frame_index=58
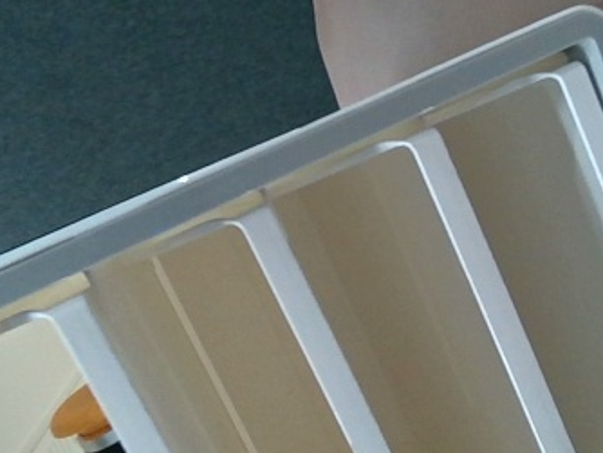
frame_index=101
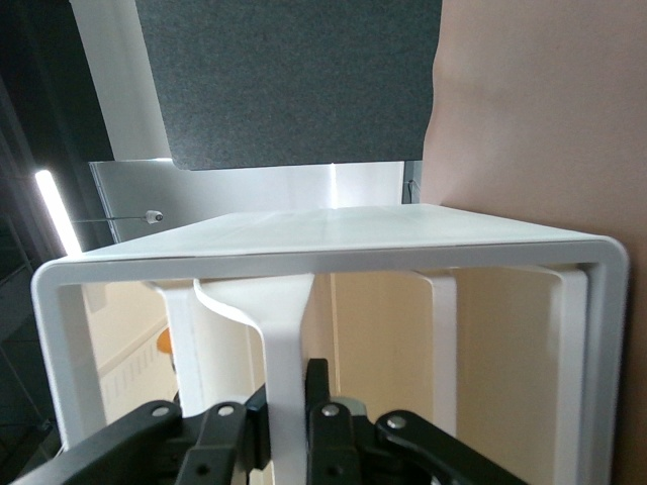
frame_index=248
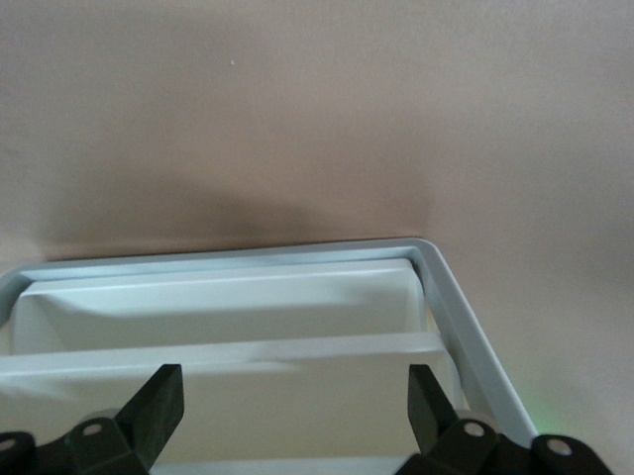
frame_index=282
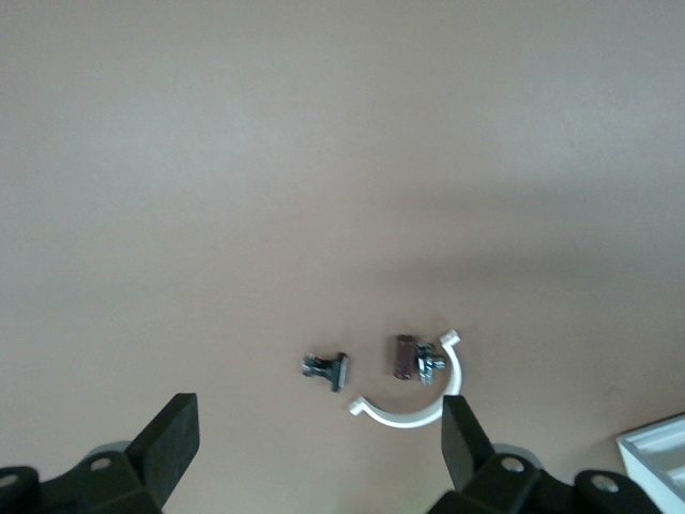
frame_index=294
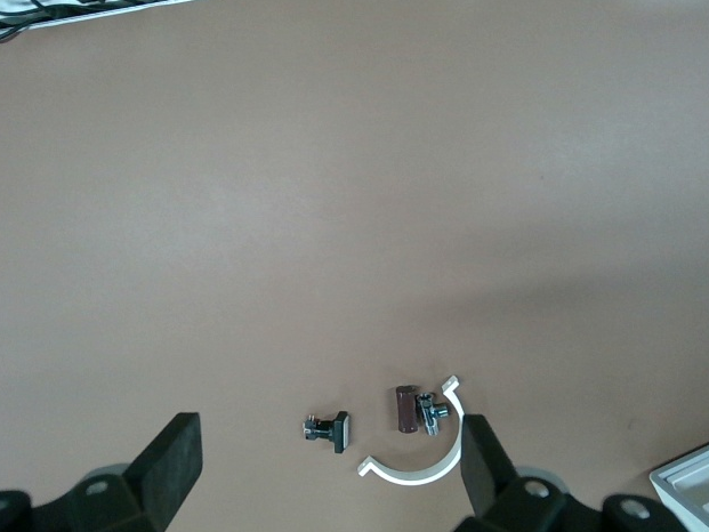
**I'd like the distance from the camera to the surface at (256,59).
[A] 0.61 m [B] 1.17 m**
[A] 0.61 m

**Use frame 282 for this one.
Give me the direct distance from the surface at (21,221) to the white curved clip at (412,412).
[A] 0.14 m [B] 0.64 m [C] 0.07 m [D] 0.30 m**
[B] 0.64 m

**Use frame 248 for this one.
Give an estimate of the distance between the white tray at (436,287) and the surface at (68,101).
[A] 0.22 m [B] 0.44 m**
[A] 0.22 m

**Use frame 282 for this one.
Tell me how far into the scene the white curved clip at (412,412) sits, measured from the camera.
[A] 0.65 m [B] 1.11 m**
[A] 0.65 m

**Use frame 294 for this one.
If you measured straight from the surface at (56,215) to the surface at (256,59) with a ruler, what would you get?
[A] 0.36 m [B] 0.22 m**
[A] 0.36 m

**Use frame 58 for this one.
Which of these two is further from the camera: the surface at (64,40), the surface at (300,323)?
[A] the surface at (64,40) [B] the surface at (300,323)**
[A] the surface at (64,40)

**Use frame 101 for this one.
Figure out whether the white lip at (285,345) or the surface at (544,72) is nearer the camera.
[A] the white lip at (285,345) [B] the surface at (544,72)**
[A] the white lip at (285,345)

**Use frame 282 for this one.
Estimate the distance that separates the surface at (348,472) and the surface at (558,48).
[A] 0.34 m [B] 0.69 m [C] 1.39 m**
[B] 0.69 m

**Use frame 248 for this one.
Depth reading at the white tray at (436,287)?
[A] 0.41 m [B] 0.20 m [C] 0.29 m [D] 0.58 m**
[B] 0.20 m

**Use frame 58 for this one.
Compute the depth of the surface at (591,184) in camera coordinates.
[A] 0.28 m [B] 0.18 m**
[A] 0.28 m

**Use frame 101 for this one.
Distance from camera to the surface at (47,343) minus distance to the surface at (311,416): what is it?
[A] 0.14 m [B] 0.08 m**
[B] 0.08 m

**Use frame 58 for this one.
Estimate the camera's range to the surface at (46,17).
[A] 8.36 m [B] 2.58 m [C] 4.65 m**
[B] 2.58 m

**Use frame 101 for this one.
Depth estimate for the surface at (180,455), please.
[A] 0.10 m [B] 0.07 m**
[A] 0.10 m

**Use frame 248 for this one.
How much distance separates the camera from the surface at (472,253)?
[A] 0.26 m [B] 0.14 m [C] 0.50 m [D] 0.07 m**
[A] 0.26 m

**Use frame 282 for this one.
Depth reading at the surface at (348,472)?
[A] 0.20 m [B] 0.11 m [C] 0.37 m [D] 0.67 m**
[D] 0.67 m

